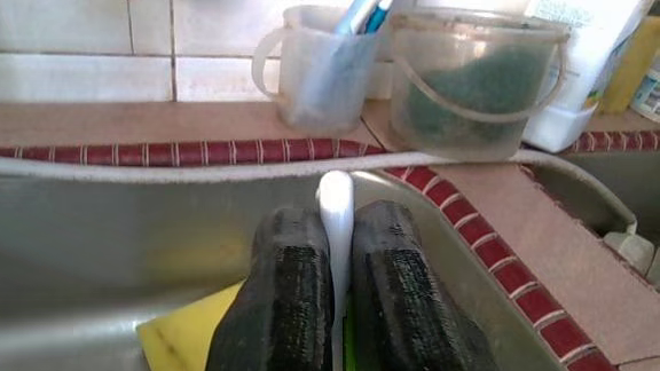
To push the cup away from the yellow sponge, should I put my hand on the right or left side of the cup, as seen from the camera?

Left.

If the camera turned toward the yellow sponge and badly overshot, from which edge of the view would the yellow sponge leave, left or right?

Right.

